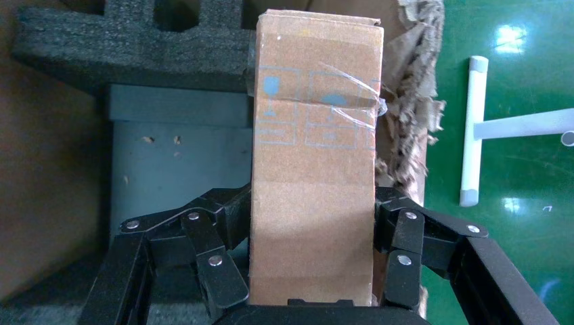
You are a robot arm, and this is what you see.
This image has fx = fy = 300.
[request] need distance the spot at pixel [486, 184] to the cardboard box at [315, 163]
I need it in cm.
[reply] 43.3cm
